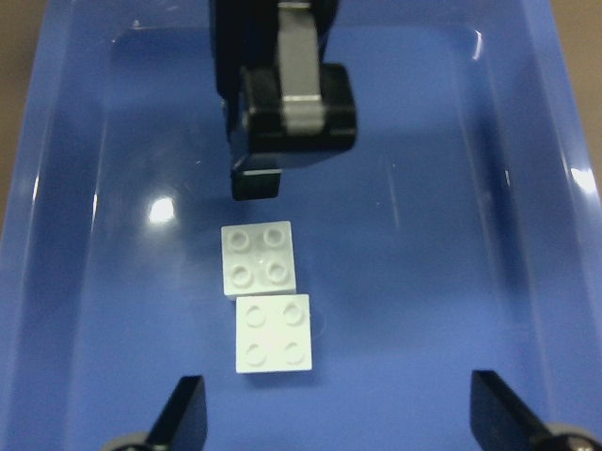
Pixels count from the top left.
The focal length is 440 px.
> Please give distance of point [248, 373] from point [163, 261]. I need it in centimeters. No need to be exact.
It comes to 7 cm.
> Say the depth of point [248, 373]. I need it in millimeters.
I'd say 204 mm.
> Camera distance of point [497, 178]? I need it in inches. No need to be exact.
9 in.
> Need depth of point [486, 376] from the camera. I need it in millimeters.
Looks like 137 mm.
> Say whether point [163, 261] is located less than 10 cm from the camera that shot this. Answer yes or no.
no
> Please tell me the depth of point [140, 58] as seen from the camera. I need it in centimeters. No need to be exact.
Looks like 25 cm.
